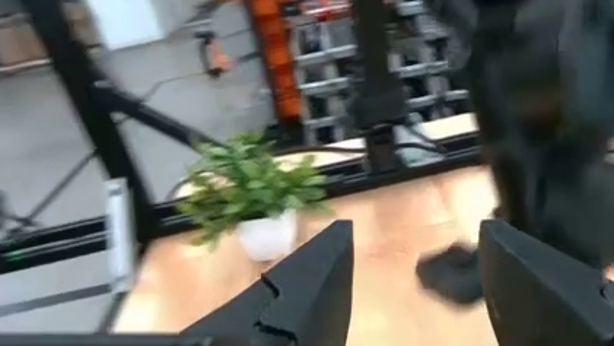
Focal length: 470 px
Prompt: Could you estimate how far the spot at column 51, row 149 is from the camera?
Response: approximately 371 centimetres

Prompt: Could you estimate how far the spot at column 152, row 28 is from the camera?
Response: approximately 565 centimetres

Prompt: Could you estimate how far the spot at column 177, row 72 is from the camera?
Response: approximately 471 centimetres

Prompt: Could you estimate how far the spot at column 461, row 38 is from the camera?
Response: approximately 25 centimetres

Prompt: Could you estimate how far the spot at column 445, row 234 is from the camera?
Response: approximately 56 centimetres

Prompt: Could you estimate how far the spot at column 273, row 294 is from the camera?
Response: approximately 7 centimetres

